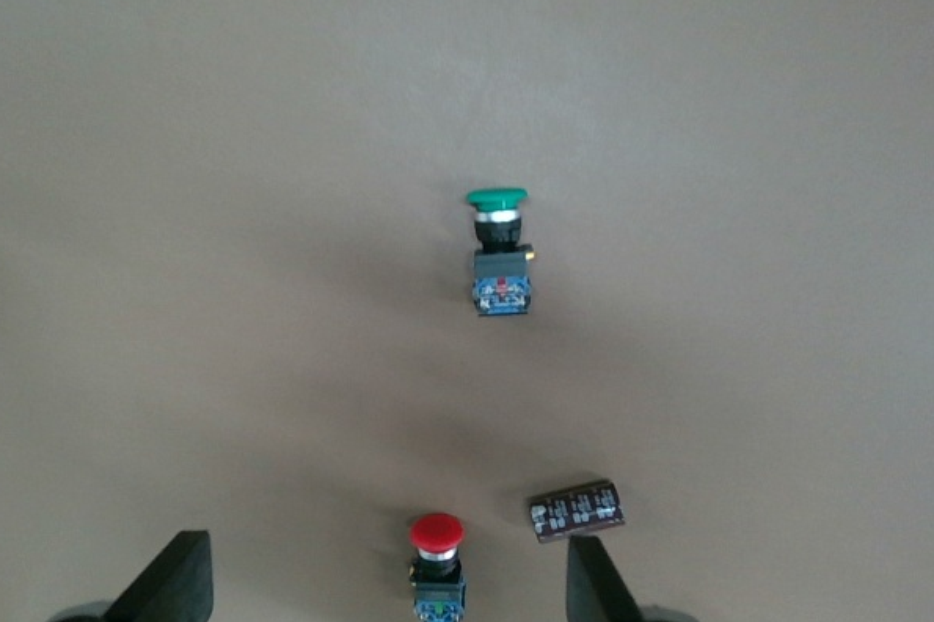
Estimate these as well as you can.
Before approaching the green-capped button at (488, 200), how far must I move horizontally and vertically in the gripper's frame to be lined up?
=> Right by 0.046 m, then up by 0.114 m
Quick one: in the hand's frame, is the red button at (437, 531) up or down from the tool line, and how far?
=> Down by 0.115 m
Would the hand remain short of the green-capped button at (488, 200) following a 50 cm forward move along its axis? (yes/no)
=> No
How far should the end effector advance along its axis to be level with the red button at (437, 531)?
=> Around 0.257 m
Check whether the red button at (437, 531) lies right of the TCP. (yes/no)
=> Yes
